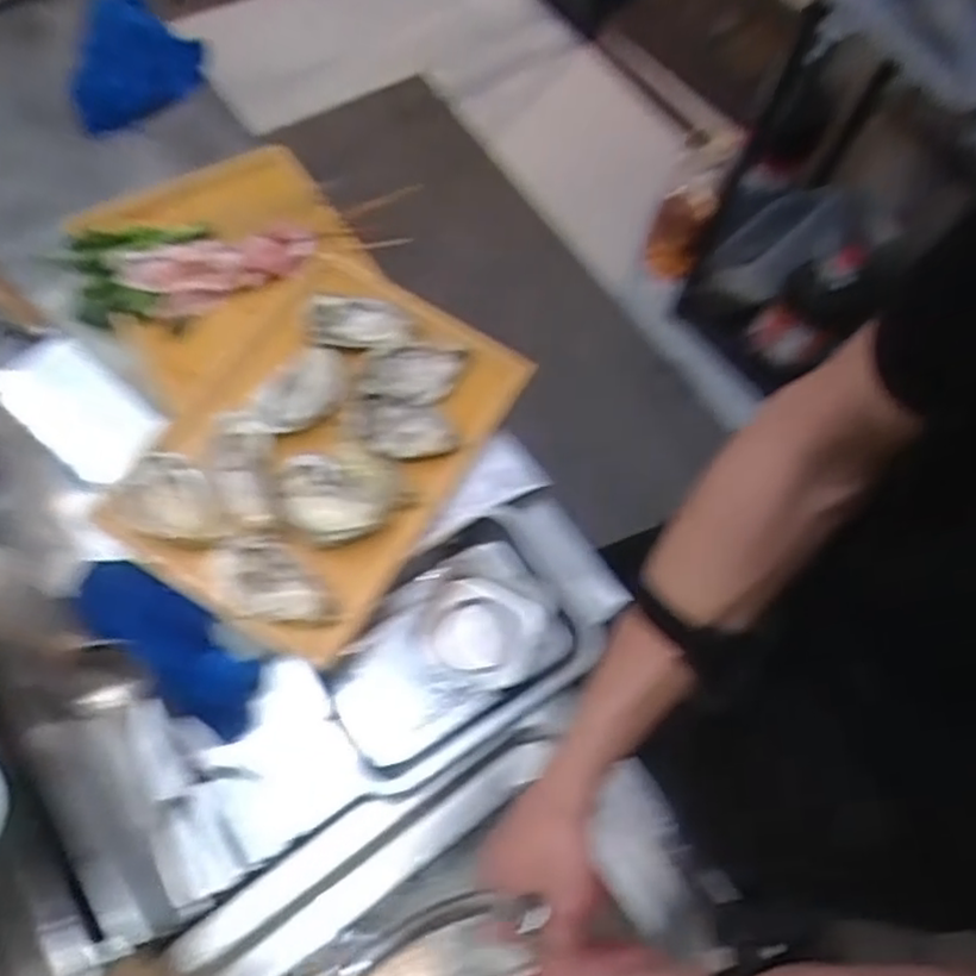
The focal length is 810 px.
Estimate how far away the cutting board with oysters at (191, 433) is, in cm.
78.2
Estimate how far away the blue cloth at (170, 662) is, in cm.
71.8
